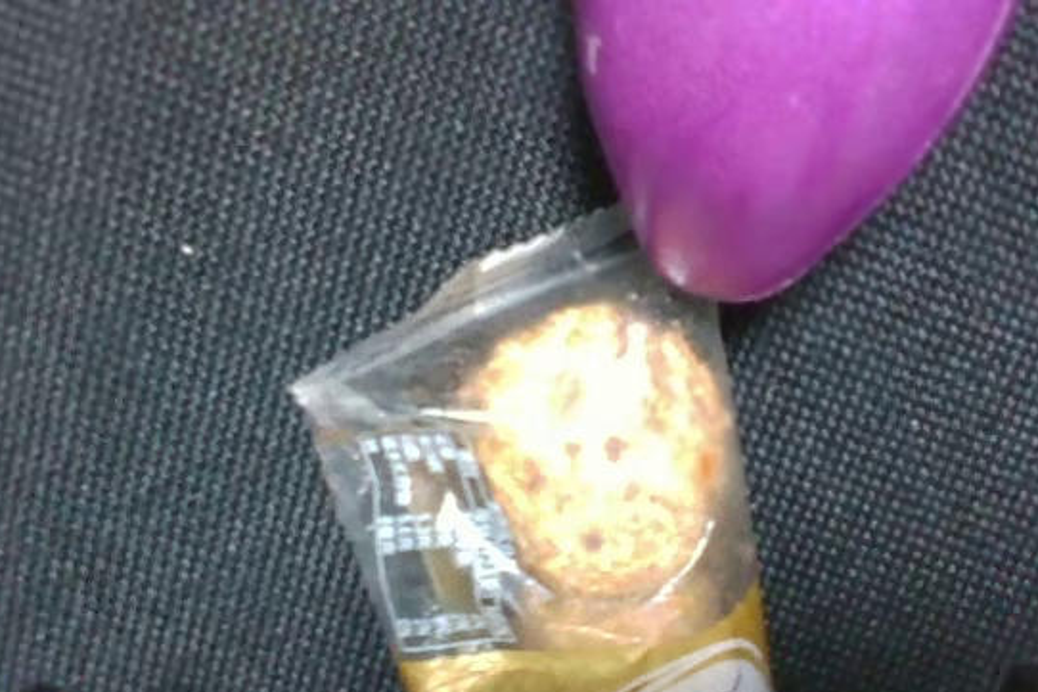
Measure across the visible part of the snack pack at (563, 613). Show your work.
True span ≈ 4.6 cm
Edge pixels: (401, 670), (754, 546)
Span in the image = √((754 − 401)² + (670 − 546)²) = 374 px
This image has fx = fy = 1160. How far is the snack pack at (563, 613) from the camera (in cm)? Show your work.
Distance = focal length × true span ÷ span in the image = 1160 × 4.6 ÷ 374 = 14.3 cm
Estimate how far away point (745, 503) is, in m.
0.144
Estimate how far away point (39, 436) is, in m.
0.157
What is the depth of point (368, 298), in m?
0.153
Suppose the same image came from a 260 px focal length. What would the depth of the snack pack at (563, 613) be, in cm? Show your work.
Distance = focal length × true span ÷ span in the image = 260 × 4.6 ÷ 374 = 3.2 cm
